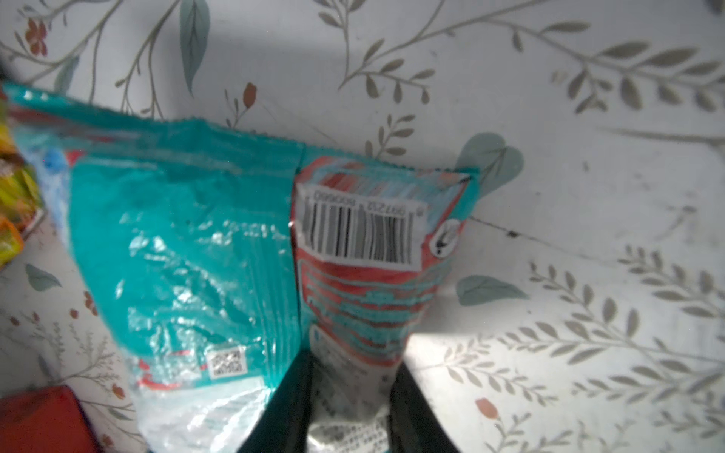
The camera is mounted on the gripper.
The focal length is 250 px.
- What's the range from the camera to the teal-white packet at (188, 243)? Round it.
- Around 7 cm.
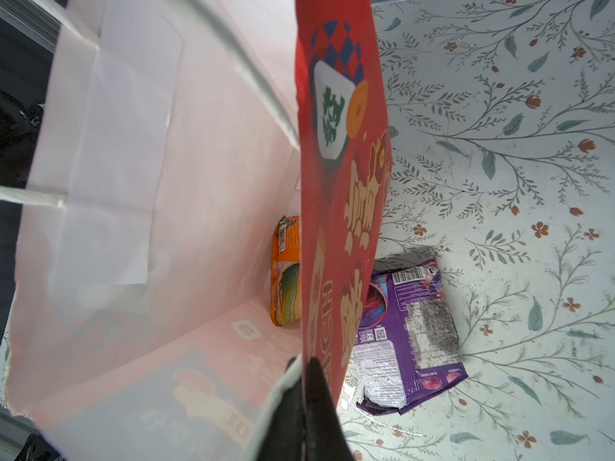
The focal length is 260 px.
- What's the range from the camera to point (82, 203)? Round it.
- Around 13 cm.
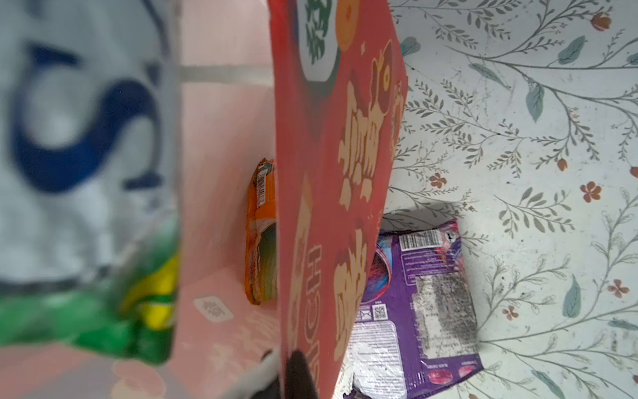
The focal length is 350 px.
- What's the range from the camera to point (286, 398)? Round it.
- Around 8 cm.
